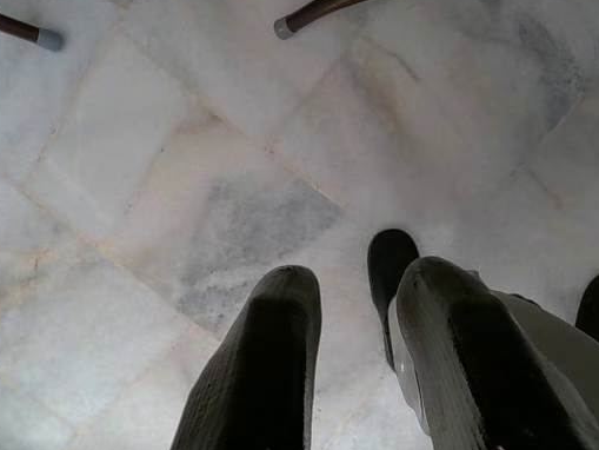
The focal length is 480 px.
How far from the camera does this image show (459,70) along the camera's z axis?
0.659 metres

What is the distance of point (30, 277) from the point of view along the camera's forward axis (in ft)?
2.356

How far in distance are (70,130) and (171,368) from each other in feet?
1.225

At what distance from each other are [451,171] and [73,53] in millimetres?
566

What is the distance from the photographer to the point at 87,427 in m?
0.702

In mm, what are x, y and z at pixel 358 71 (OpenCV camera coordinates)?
(83, -212, 670)

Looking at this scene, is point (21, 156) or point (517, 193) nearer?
point (517, 193)

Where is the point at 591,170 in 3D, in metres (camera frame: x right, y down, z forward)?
(0.403, -0.076, 0.641)

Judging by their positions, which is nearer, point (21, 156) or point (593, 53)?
point (593, 53)

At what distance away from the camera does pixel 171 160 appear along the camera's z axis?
69.7 centimetres

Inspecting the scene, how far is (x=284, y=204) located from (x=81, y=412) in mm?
425

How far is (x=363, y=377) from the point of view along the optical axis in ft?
2.160

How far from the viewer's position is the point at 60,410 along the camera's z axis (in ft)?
2.321

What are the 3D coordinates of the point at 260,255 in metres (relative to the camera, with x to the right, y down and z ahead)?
(-0.053, 0.043, 0.678)

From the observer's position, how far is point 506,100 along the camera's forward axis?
65.4cm

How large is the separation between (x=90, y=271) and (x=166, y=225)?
0.434 ft

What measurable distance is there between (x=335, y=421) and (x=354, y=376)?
0.069 m

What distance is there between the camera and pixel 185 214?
0.692 metres

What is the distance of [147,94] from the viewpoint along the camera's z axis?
704 millimetres

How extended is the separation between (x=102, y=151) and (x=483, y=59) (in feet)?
1.811
